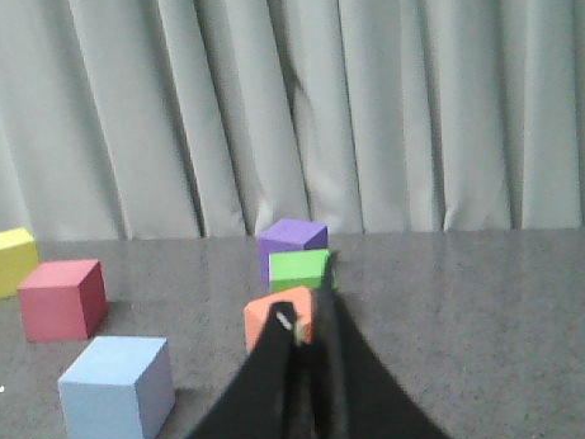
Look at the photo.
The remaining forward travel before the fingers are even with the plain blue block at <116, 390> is 0.260 m.
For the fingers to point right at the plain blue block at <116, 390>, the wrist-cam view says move down.
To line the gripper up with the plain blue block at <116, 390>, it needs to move 0.131 m to the left.
